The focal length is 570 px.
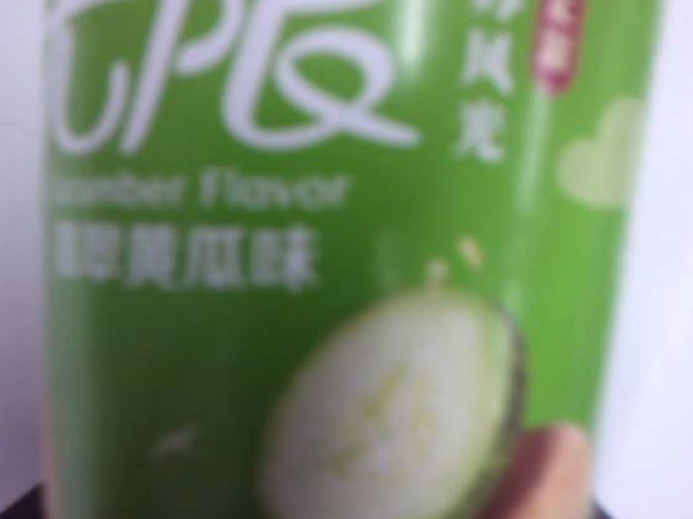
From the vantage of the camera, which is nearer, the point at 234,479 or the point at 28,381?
the point at 234,479

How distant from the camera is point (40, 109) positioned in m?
0.099

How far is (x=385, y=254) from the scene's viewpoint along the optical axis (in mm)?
39

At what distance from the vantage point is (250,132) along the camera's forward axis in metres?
0.037

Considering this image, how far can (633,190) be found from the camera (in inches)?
4.73

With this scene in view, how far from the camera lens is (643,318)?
0.417ft

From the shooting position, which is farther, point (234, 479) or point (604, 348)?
point (604, 348)

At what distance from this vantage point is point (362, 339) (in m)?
0.039

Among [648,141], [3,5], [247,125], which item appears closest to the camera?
[247,125]

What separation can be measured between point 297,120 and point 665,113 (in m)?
0.111

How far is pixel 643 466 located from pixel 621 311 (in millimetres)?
40

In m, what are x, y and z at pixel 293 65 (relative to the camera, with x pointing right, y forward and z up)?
(-0.003, 0.036, 0.012)

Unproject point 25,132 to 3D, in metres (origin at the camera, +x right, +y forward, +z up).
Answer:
(-0.054, 0.099, 0.022)

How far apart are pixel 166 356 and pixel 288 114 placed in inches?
0.72

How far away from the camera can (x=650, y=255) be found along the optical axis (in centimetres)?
12.5

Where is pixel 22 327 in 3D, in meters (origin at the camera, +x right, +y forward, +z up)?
(-0.057, 0.104, -0.012)

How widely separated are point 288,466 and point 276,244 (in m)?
0.015

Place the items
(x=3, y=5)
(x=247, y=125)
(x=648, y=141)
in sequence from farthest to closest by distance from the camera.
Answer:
1. (x=648, y=141)
2. (x=3, y=5)
3. (x=247, y=125)

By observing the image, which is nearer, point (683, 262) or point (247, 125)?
point (247, 125)

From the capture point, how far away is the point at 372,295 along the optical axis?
39 mm

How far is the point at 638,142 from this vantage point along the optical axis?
117 mm

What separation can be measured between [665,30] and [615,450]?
0.093 metres

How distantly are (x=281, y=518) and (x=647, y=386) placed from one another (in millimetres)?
117
